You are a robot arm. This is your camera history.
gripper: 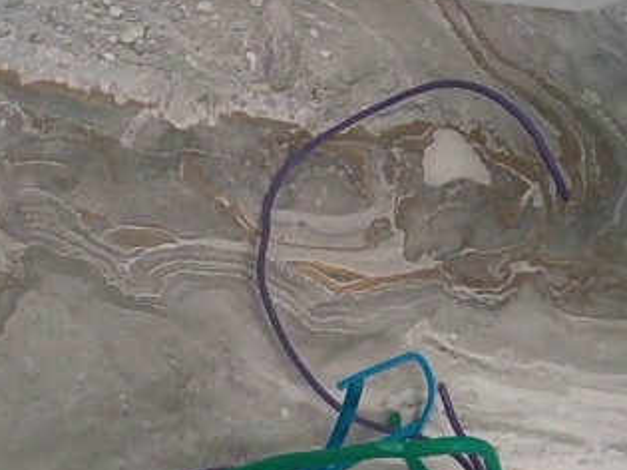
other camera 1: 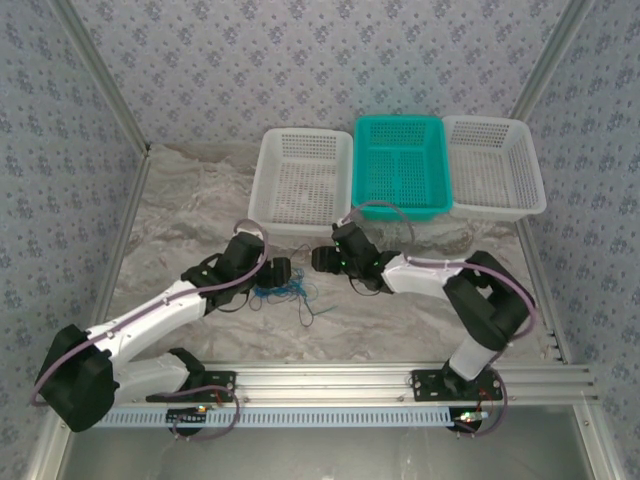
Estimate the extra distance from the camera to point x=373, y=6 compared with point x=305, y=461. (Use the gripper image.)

6.5 cm more distance.

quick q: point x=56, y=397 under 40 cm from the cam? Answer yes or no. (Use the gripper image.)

yes

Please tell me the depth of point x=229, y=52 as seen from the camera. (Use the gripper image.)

Close to 21.7 cm.

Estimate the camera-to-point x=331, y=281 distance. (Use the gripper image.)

20.8 cm or so.

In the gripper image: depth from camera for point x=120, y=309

It's about 18.8 cm away.

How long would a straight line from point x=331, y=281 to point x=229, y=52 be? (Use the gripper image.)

Straight line: 6.8 cm.

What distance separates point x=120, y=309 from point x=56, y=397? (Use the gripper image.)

It comes to 2.6 cm.

